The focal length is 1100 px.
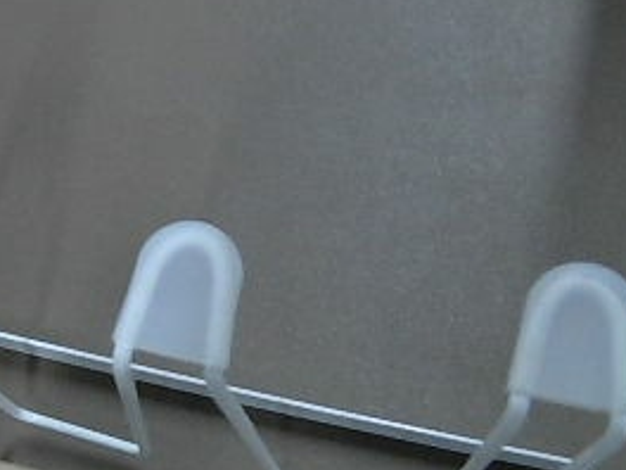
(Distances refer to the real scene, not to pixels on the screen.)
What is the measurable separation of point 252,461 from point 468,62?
158 millimetres

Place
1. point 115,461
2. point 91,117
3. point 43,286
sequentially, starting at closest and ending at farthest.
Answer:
1. point 115,461
2. point 43,286
3. point 91,117

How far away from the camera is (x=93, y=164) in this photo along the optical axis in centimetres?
37.4

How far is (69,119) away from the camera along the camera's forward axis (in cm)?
38.0

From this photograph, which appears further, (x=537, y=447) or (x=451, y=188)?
(x=451, y=188)

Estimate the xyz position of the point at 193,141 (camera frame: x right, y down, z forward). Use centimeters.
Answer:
(-4.1, -3.2, 37.9)

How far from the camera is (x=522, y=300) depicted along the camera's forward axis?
1.186ft

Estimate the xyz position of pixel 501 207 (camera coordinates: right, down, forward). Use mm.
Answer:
(61, -8, 374)

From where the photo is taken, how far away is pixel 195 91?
1.268 ft

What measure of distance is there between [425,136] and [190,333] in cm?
20.8

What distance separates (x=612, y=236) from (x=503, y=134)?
0.05 m

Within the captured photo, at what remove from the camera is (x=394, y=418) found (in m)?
0.34

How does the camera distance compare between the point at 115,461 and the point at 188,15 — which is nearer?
the point at 115,461

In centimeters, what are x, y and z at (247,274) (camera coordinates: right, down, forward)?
(-2.1, 1.3, 36.1)

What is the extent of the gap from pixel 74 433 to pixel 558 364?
0.19 metres

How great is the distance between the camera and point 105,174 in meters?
0.37

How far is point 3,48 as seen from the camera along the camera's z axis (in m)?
0.39

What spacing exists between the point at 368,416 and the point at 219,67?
0.13 m

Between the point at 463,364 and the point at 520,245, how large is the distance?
0.04 m

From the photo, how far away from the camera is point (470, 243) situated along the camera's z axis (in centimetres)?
36.8

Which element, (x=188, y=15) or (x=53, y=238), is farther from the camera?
(x=188, y=15)

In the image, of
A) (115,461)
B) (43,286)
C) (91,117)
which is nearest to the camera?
(115,461)

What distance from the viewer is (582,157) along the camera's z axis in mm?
381
